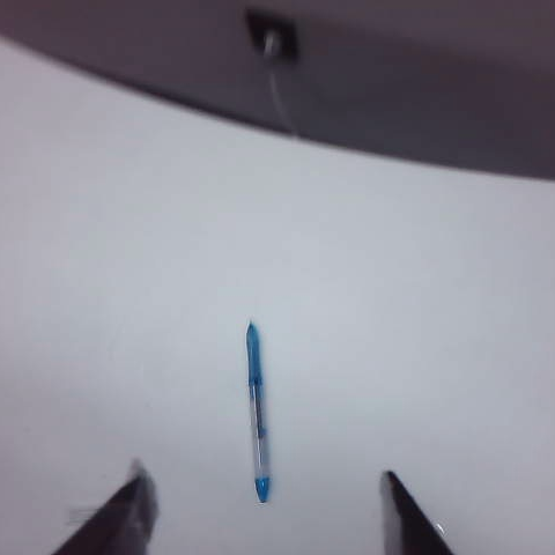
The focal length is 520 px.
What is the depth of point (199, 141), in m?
0.501
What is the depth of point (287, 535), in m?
0.392
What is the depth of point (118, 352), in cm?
44.6
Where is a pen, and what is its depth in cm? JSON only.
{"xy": [261, 479], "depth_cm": 40.4}
